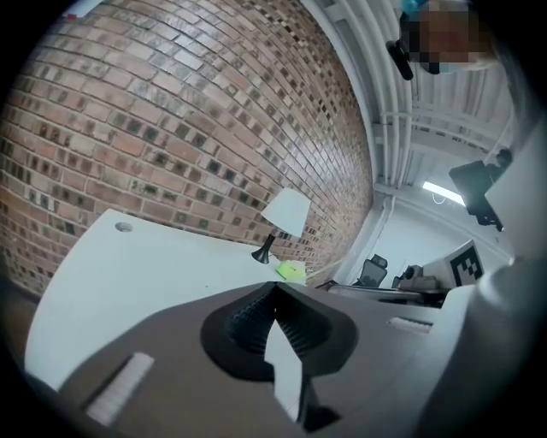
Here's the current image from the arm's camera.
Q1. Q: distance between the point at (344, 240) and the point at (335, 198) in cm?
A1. Around 122.9 cm

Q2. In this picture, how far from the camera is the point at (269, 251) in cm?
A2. Around 86.9 cm

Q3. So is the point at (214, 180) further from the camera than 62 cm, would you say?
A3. No

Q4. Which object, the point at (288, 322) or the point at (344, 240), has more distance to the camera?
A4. The point at (344, 240)

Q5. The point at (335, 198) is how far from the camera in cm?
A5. Around 122.2 cm

